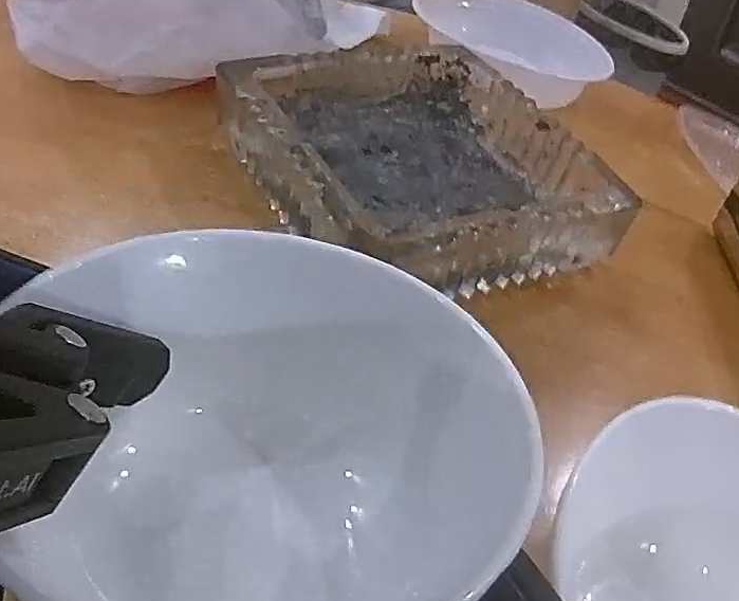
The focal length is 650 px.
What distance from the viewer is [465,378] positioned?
144 millimetres

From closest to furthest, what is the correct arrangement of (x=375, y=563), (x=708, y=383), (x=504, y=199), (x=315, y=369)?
1. (x=375, y=563)
2. (x=315, y=369)
3. (x=708, y=383)
4. (x=504, y=199)

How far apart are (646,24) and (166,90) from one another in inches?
52.39

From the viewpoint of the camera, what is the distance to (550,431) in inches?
9.35

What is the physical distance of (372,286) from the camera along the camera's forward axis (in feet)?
0.522

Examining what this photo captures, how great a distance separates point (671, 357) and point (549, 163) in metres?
0.109

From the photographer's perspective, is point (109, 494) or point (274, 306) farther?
point (274, 306)

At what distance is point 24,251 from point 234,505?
168 millimetres

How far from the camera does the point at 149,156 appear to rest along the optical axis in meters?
0.307

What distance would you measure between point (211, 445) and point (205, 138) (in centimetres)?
21.4

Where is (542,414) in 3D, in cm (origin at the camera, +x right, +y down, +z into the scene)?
(6.7, 4.1, 24.2)

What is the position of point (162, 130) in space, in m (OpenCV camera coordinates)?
(-0.105, -0.091, 0.324)

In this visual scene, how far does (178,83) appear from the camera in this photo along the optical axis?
336mm

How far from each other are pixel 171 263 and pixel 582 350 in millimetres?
183

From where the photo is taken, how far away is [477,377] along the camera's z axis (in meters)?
0.142

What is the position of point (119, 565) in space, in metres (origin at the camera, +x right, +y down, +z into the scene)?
(-0.051, 0.055, 0.121)

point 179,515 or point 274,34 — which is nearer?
point 179,515

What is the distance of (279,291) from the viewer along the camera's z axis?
16.2cm

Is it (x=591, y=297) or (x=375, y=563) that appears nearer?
(x=375, y=563)

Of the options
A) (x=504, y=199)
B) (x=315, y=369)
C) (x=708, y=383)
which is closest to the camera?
(x=315, y=369)

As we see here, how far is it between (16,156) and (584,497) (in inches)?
11.73

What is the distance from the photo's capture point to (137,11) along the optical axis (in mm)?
286

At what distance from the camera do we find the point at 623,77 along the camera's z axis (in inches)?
47.78
